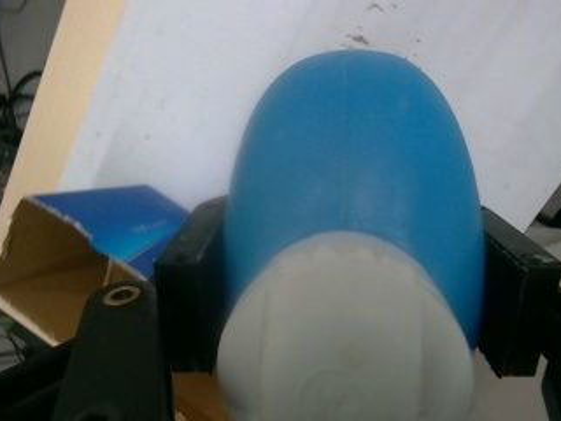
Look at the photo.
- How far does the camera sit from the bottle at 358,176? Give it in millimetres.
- 73 millimetres
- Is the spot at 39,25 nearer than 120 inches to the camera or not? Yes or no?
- yes
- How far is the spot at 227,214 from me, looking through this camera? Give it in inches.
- 3.5 inches
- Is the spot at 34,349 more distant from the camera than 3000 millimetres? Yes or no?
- no
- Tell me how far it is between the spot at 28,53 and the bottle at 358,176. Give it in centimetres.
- 157.2 centimetres
